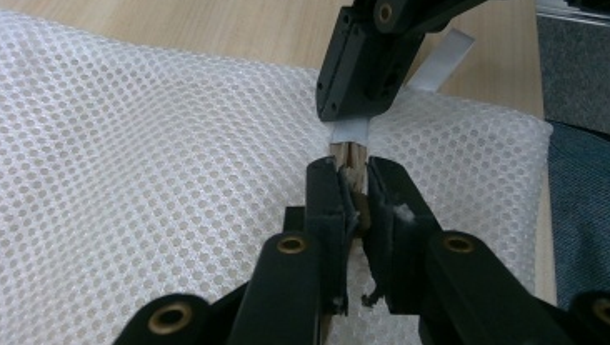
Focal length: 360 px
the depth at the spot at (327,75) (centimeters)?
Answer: 12.2 cm
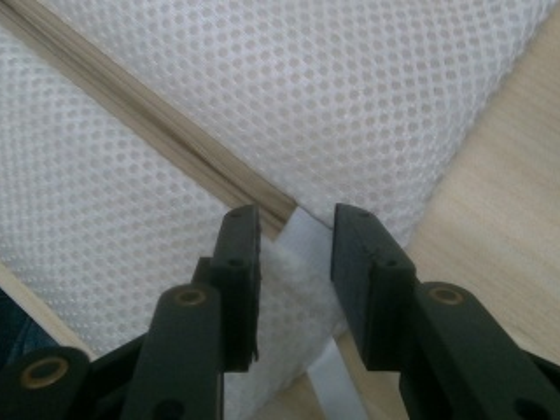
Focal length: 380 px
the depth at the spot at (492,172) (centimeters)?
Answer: 11.6 cm
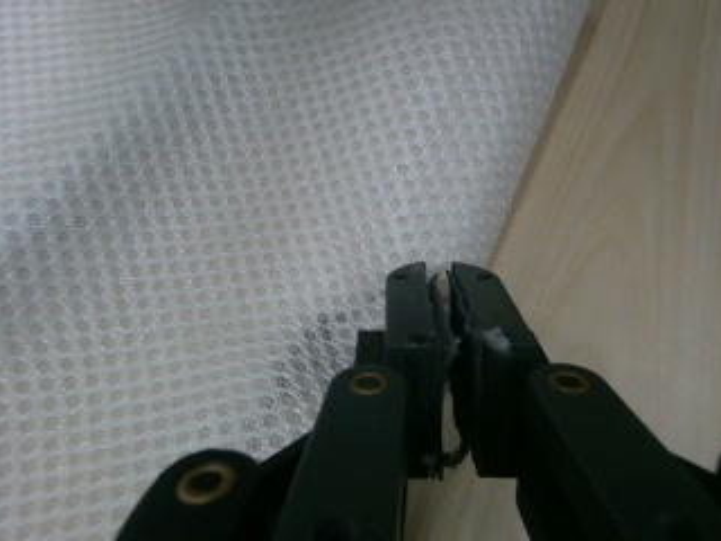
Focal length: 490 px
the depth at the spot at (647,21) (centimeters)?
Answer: 15.2 cm
